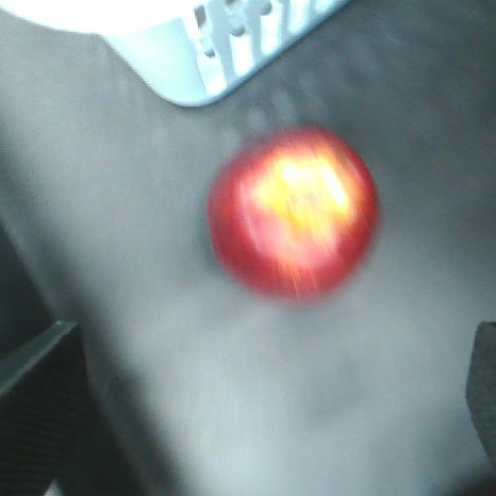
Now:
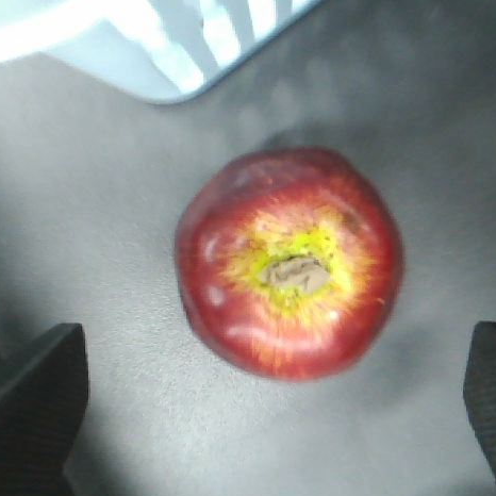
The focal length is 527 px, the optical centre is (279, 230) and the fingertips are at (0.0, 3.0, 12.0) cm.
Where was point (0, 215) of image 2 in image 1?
[55, 196]
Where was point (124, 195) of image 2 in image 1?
[158, 181]
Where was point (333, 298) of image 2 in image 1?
[335, 220]
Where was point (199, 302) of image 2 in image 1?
[237, 230]
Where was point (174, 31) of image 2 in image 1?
[215, 37]
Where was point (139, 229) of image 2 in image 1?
[172, 208]
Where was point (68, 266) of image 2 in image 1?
[114, 239]
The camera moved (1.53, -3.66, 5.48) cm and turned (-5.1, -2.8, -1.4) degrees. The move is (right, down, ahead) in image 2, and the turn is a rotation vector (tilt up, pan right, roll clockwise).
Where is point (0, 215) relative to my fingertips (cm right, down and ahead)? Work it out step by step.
Same point in image 1: (55, 196)
Lens distortion: small
With the camera's turn undone = (55, 196) rotated by (5.1, 2.8, 1.4) degrees = (84, 144)
Disparity in x = 84 − 0 = 84 px
Pixels from centre = 84 − 279 = -195 px
Depth = (focal length × move right − pixels from centre × move ahead) ÷ disparity = (527 × 1.53 − (-195) × 5.48) ÷ 84 = (806.31 − (-1068.6)) ÷ 84 = 1874.91 ÷ 84 = 22.3 cm
Right of the camera = (x − centre x) × depth ÷ focal length = (0 − 279) × 22.3 ÷ 527 = -11.8 cm
Down from the camera = (y − centre y) × depth ÷ focal length = (215 − 230) × 22.3 ÷ 527 = -0.6 cm
From the fingertips = (right, down, depth) − fingertips = (-11.8, -0.6, 22.3) − (0.0, 3.0, 12.0) = (-11.8, -3.6, 10.3) cm
Between the fingers? no
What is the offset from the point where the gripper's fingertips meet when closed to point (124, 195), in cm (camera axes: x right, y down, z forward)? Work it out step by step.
Same point in image 1: (158, 181)
Lens distortion: small
With the camera's turn undone = (158, 181) rotated by (5.1, 2.8, 1.4) degrees = (185, 131)
Disparity in y = 131 − 195 = -64 px
Pixels from centre = 131 − 230 = -99 px
Depth = (focal length × move down − pixels from centre × move ahead) ÷ disparity = (527 × (-3.66) − (-99) × 5.48) ÷ (-64) = (-1928.82 − (-542.52)) ÷ (-64) = -1386.3 ÷ (-64) = 21.7 cm
Right of the camera = (x − centre x) × depth ÷ focal length = (124 − 279) × 21.7 ÷ 527 = -6.4 cm
Down from the camera = (y − centre y) × depth ÷ focal length = (195 − 230) × 21.7 ÷ 527 = -1.4 cm
From the fingertips = (right, down, depth) − fingertips = (-6.4, -1.4, 21.7) − (0.0, 3.0, 12.0) = (-6.4, -4.4, 9.7) cm
Between the fingers? no
